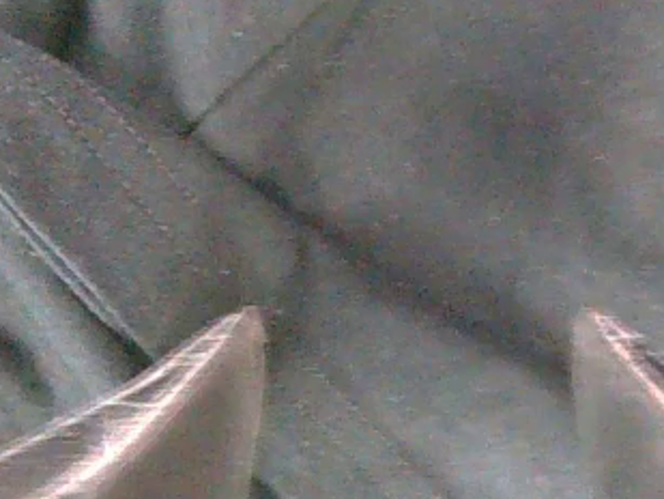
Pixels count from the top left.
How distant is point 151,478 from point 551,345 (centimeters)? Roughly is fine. 10 cm
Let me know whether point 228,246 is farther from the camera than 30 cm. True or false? false
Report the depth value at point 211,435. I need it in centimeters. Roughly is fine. 11 cm
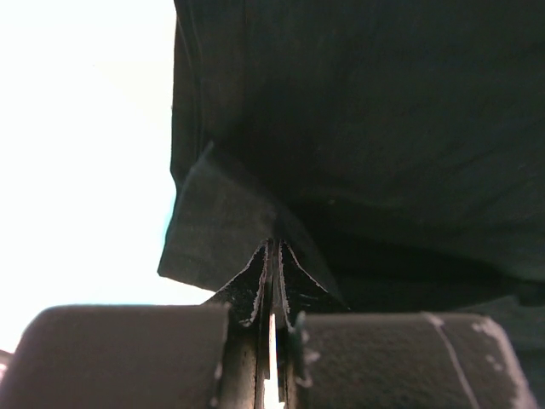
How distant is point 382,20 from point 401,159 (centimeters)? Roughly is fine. 6 cm
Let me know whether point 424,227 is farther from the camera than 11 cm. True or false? true
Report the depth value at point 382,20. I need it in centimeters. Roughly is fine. 12 cm
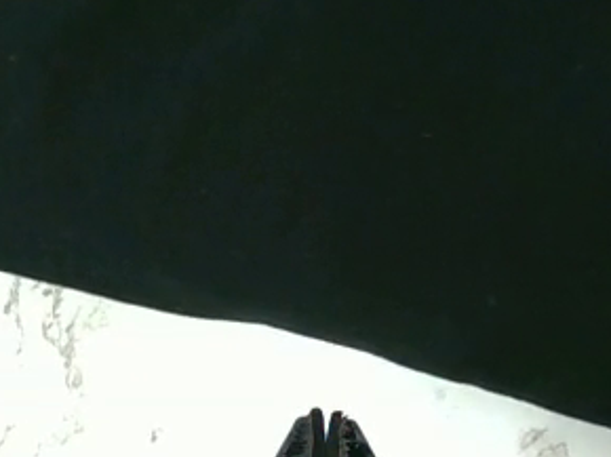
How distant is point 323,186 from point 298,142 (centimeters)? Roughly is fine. 1 cm
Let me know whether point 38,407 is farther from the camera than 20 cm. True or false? true
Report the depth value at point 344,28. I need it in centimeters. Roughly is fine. 18 cm
